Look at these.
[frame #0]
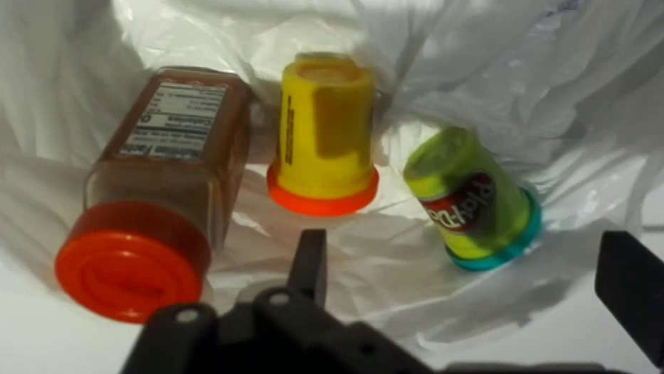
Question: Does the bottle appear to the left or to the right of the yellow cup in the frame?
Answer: left

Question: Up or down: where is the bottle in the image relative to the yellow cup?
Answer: down

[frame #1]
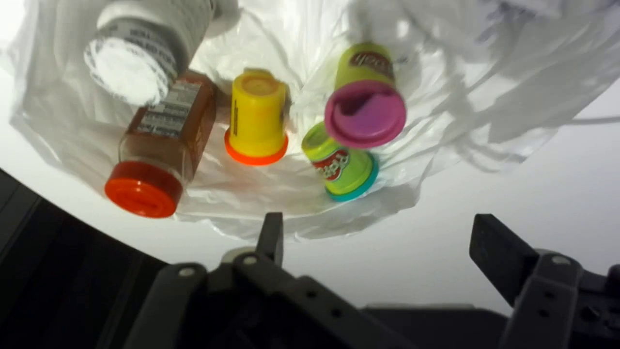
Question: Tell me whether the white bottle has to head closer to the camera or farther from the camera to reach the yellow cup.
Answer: farther

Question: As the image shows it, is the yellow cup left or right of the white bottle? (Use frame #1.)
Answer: right

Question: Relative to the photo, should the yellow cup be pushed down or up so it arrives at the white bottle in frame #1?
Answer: up

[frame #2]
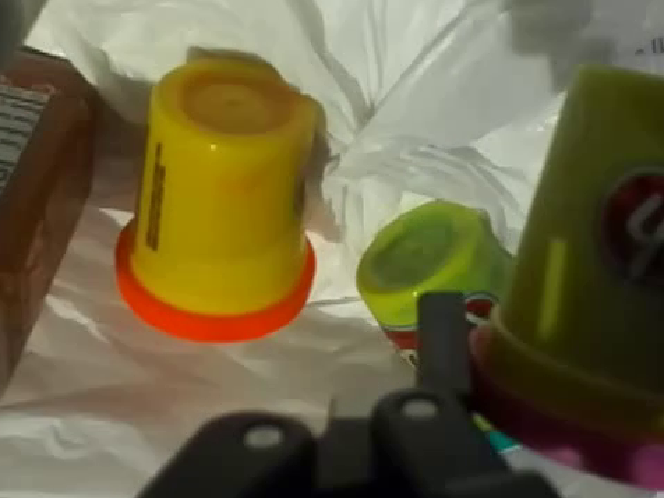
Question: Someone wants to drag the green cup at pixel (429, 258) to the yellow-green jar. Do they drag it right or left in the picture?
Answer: right

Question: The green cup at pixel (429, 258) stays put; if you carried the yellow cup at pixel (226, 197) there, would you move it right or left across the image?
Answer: right

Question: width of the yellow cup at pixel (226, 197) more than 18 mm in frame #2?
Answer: yes

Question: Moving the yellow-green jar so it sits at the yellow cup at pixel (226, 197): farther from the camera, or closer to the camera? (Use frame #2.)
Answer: farther

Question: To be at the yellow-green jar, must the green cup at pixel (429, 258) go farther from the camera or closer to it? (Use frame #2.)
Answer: closer

